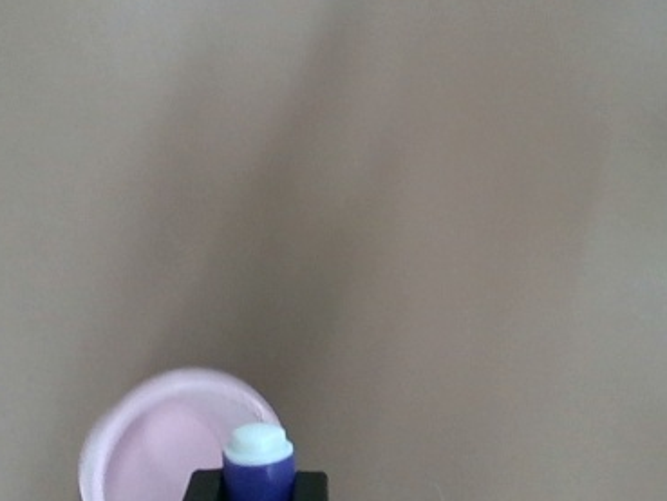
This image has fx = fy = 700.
Weighing the point at (275,205) against the point at (570,219) for camera distance, the nearer is the point at (275,205).
When the point at (123,82) and the point at (622,165) are compared by camera distance, the farther is the point at (622,165).
The point at (420,47) sits 55.2 cm from the camera.
Of the pair the point at (62,122) and the point at (319,494), the one farther out is the point at (62,122).
The segment joining the point at (123,82) and the point at (420,47) has a length of 23.8 cm.
